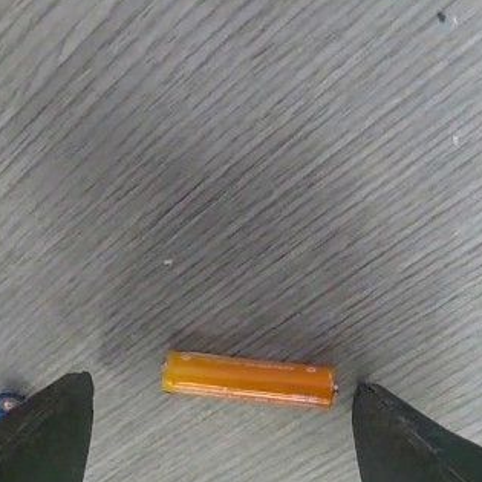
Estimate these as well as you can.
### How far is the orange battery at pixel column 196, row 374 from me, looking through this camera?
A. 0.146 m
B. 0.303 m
A. 0.146 m

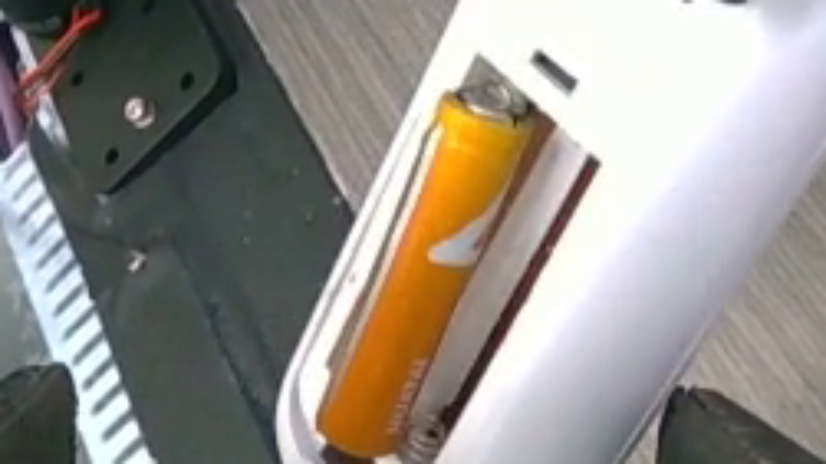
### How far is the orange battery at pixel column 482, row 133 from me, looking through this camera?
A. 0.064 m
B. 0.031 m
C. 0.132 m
C. 0.132 m

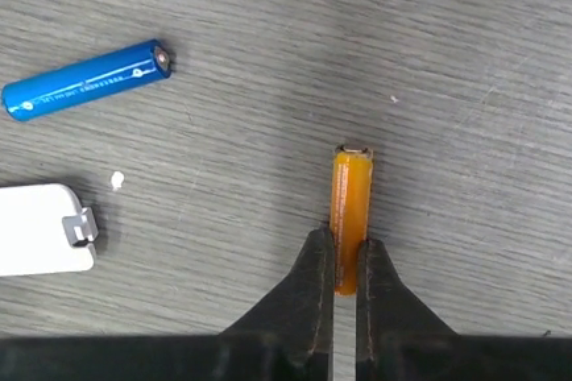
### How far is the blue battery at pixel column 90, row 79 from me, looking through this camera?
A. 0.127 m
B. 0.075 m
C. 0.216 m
A. 0.127 m

